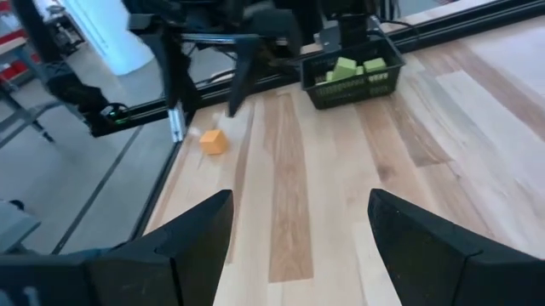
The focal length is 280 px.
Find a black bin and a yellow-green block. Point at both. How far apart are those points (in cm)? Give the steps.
Black bin: pixel (370, 85), depth: about 42.4 cm
Yellow-green block: pixel (345, 67), depth: about 45.3 cm
Difference across the image: about 4.8 cm
Depth difference = 45.3 - 42.4 = 2.9 cm
Distance = sqrt(difference across the image^2 + depth difference^2) = sqrt(4.8^2 + 2.9^2) = 5.6 cm
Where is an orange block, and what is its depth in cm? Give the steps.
Pixel: (215, 144)
Edges: (200, 145), (226, 139)
Size in pixels = sqrt((226 - 200)^2 + (145 - 139)^2) = 27 px
Actual size: about 4.4 cm
Depth = focal length * actual size / size in pixels = 280 * 4.4 / 27 = 45.6 cm
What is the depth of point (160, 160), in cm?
52.2
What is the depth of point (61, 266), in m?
0.035
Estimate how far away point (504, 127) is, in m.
0.323
